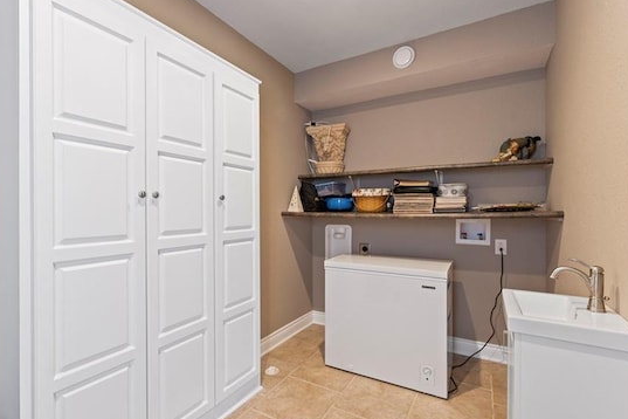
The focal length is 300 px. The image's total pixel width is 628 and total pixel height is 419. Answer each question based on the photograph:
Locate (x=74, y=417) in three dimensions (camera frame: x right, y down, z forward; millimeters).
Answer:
(-855, 739, 1064)

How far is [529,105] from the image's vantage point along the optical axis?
226cm

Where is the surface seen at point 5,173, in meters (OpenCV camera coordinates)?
(-1.08, -0.12, 1.03)

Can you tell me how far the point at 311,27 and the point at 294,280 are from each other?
2.07 meters

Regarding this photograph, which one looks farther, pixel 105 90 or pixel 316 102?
pixel 316 102

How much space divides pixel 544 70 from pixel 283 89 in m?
1.98

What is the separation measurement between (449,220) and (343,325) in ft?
3.92

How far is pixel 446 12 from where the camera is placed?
6.63 ft

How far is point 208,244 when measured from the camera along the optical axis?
1607 millimetres

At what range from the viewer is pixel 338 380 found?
2.09 m

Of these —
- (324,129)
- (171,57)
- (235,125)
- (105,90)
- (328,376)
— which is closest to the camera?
(105,90)

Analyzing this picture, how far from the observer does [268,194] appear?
2520 millimetres

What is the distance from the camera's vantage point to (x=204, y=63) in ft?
5.21

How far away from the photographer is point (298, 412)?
1769 mm

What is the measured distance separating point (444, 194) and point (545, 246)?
0.77 m

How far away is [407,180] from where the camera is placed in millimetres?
2476

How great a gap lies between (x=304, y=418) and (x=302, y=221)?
163cm

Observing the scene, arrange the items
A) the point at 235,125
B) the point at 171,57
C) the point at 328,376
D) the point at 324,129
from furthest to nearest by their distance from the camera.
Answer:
the point at 324,129 → the point at 328,376 → the point at 235,125 → the point at 171,57

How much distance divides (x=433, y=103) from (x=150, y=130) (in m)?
2.19

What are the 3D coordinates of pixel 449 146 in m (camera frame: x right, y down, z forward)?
(1.10, -0.51, 2.51)

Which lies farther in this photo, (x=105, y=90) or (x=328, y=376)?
(x=328, y=376)

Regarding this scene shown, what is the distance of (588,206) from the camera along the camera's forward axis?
4.35 feet

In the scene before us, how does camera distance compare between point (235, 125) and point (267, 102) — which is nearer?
point (235, 125)
